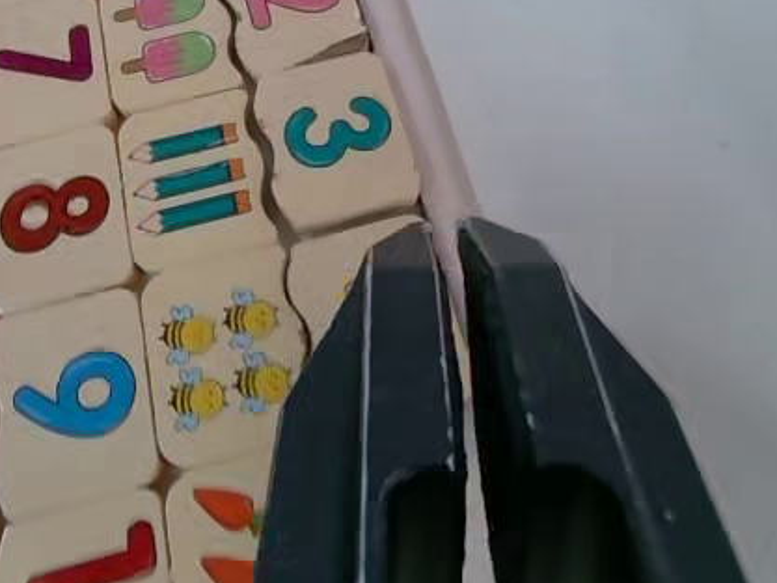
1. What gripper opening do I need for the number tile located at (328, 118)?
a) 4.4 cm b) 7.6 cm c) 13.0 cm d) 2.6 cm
d
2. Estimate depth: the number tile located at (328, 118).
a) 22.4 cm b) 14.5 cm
b
